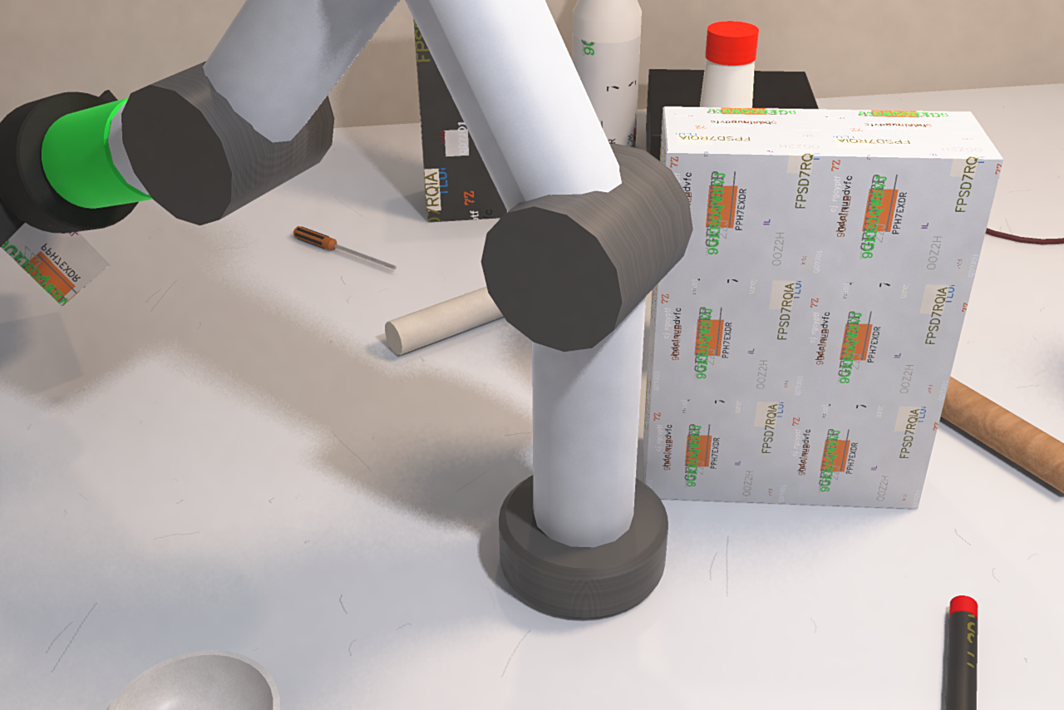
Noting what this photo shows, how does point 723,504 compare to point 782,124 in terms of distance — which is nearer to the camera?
point 782,124

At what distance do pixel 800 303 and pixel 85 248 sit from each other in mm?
467

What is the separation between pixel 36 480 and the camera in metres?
0.678

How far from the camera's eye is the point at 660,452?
638 mm

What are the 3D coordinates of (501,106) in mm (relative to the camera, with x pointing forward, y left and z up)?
(463, 13, 103)

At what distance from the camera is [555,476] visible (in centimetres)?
55.5

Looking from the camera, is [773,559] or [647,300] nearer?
[773,559]

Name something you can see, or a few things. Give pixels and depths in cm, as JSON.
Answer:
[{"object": "screwdriver", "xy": [331, 244], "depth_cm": 91.0}]

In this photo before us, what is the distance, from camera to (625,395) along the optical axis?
0.530 meters

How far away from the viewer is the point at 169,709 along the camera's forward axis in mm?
529

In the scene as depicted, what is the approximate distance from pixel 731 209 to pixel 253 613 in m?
0.323

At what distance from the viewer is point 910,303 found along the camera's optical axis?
573 millimetres

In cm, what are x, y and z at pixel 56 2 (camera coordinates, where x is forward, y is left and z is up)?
(102.9, 43.9, 32.5)

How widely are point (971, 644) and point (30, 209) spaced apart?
21.88 inches

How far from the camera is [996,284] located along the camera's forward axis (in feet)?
2.828

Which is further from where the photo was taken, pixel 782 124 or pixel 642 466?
pixel 642 466

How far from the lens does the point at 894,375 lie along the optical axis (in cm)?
59.8

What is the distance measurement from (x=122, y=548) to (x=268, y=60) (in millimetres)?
297
